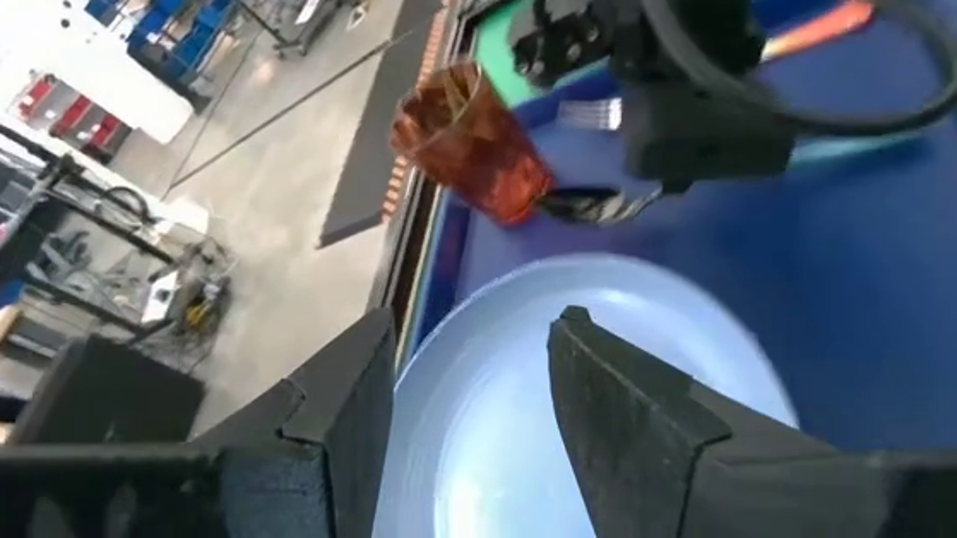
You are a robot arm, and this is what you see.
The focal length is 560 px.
### What planar move lines the claw up with the plate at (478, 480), no forward motion? Reply in plain English.
Move 2.5 cm to the right and 20.4 cm down to align with the plate.

### In this wrist-cam shot, is the tray at (820, 247) right of the fingers?
yes

